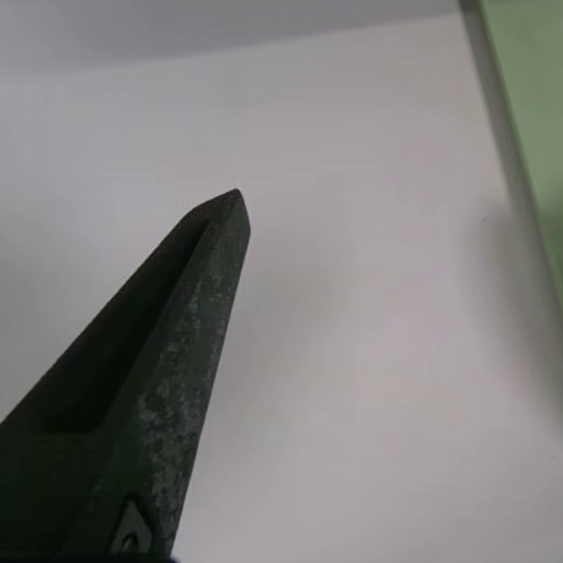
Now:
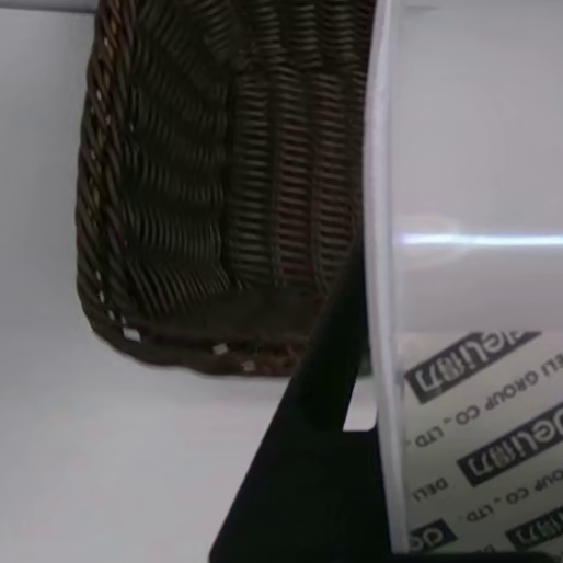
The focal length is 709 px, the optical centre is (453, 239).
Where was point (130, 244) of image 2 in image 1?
out of view
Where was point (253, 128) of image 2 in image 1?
out of view
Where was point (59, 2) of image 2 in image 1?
out of view
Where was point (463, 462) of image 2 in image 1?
moved
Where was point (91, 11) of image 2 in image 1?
out of view
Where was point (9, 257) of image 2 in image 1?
out of view
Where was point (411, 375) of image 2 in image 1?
moved
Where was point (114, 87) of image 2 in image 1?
out of view
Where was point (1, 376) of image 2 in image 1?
out of view
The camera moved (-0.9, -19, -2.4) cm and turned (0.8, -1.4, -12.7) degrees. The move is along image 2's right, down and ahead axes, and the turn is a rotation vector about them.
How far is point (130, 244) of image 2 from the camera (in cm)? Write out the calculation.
Match in image 1: out of view, so can't triangulate
Depth by eye ≈ 27.7 cm
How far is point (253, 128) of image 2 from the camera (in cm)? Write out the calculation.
Match in image 1: out of view, so can't triangulate
Depth by eye ≈ 37.7 cm
